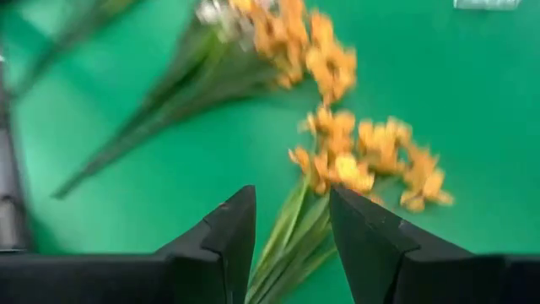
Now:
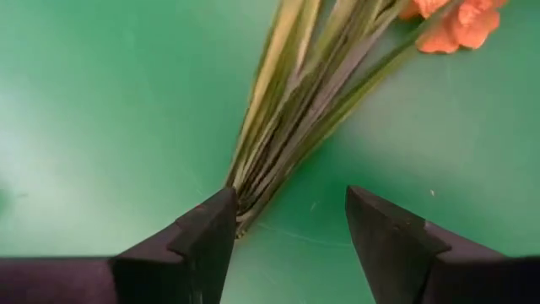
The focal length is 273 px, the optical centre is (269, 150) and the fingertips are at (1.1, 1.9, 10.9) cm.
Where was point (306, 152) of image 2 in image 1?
[291, 285]
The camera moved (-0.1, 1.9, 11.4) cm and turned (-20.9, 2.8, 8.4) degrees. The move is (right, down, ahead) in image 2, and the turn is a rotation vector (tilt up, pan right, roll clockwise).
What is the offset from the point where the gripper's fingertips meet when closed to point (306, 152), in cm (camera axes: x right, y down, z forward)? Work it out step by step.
Same point in image 1: (291, 285)
Lens distortion: small
With the camera's turn undone = (291, 285) rotated by (20.9, -2.8, -8.4) degrees = (287, 173)
Disparity in y = 173 - 152 = 21 px
Pixels from centre = 173 - 150 = 23 px
Depth = (focal length * move down - pixels from centre * move ahead) / disparity = (273 * 1.9 - 23 * 11.4) / 21 = (518.7 - 262.2) / 21 = 256.5 / 21 = 12.2 cm
Right of the camera = (x - centre x) * depth / focal length = (306 - 269) * 12.2 / 273 = 1.7 cm
Down from the camera = (y - centre y) * depth / focal length = (152 - 150) * 12.2 / 273 = 0.1 cm
From the fingertips = (right, down, depth) - fingertips = (1.7, 0.1, 12.2) - (1.1, 1.9, 10.9) = (0.6, -1.8, 1.3) cm
Between the fingers? no
